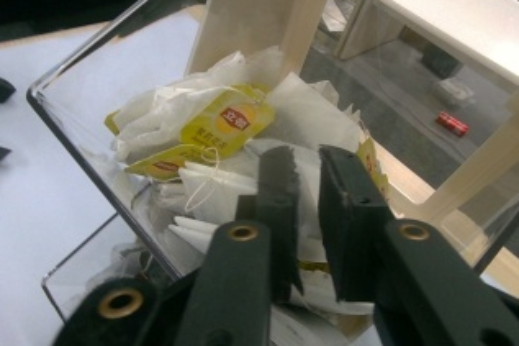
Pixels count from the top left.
At full length, the yellow-tagged tea bag located at (233, 118) measures close to 3.0 cm.
